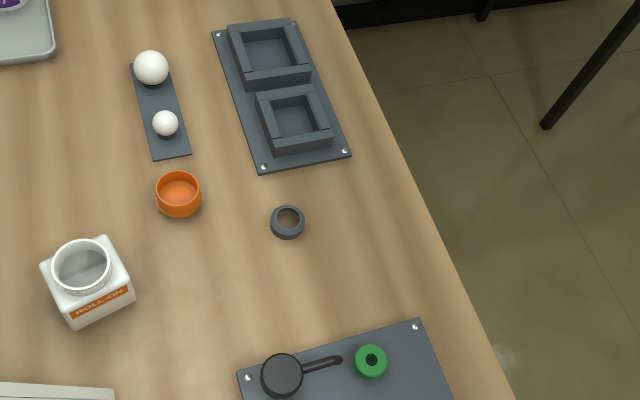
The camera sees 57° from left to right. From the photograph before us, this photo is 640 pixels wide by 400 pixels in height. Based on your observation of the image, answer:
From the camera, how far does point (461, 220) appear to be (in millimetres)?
1576

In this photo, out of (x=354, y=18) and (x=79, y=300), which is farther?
(x=354, y=18)

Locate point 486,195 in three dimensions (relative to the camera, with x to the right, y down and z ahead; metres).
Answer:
(0.458, -0.012, 1.629)

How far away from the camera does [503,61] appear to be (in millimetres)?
1900

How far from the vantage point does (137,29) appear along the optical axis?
0.677 meters

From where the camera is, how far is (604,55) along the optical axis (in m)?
1.501

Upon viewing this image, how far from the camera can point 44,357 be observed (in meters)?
0.488

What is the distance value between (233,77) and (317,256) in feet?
0.750

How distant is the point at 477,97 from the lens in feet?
5.920

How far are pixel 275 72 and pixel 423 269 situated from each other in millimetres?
263

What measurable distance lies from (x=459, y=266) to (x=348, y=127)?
3.095 ft

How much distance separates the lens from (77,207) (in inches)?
21.96

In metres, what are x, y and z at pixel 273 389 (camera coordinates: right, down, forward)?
(-0.036, 0.146, 0.455)

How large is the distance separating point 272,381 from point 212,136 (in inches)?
10.79

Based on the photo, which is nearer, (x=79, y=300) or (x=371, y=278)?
(x=79, y=300)

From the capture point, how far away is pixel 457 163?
5.471 feet

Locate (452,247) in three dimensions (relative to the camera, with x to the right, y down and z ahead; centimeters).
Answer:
(34.2, 12.3, 153.0)

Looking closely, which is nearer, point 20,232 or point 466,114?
point 20,232

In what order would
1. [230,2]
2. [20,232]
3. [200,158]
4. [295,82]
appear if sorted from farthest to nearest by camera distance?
[230,2]
[295,82]
[200,158]
[20,232]

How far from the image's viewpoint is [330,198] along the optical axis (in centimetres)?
60.6

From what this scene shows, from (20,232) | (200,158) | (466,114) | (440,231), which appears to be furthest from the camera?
(466,114)

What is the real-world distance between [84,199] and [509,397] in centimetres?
43.4

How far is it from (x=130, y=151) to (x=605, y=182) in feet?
4.972
